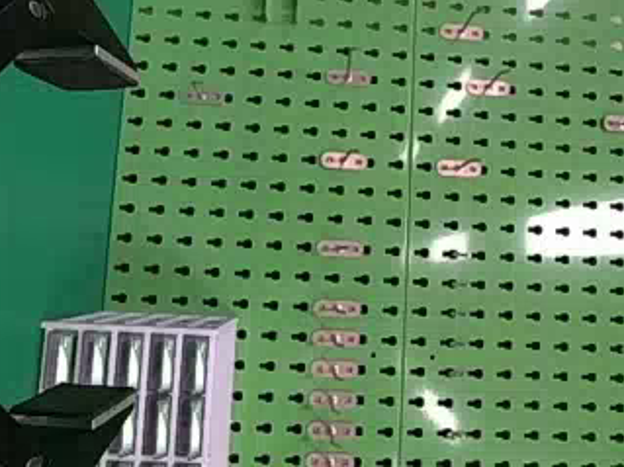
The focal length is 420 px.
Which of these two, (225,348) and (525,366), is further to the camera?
(525,366)

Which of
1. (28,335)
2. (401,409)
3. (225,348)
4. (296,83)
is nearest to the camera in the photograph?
(28,335)

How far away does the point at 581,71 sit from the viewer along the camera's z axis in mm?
731

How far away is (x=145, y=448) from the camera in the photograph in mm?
543

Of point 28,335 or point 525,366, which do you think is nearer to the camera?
point 28,335

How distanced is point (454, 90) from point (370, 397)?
22.01 inches

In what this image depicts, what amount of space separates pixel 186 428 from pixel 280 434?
0.20 metres

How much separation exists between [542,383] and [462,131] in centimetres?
45.4

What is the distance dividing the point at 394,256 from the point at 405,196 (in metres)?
0.11

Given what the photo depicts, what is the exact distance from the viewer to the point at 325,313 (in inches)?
27.69

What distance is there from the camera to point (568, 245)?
0.71 meters

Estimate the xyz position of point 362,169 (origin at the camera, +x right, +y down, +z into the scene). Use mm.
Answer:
(88, -110, 719)

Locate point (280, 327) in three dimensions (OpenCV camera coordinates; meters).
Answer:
(-0.051, 0.156, 0.703)

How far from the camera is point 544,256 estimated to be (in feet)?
2.31

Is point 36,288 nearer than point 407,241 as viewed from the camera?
Yes

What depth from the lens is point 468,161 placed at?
2.361 ft

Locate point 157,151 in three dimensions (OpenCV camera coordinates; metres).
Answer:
(-0.264, -0.141, 0.740)

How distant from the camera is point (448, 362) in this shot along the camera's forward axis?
695 mm

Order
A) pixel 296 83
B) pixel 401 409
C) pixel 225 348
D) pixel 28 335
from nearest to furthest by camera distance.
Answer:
pixel 28 335 < pixel 225 348 < pixel 401 409 < pixel 296 83

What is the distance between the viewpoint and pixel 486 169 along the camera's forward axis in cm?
72.7

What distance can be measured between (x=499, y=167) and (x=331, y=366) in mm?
448

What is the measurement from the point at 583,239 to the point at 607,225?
0.165ft

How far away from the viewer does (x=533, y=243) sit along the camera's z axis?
27.86 inches
